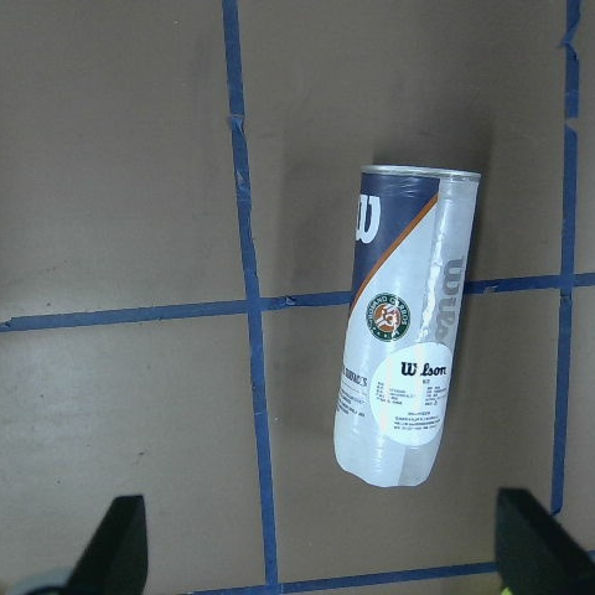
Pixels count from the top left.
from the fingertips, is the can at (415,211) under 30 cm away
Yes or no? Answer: yes
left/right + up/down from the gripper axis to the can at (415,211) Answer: 7.3 cm right / 9.3 cm up
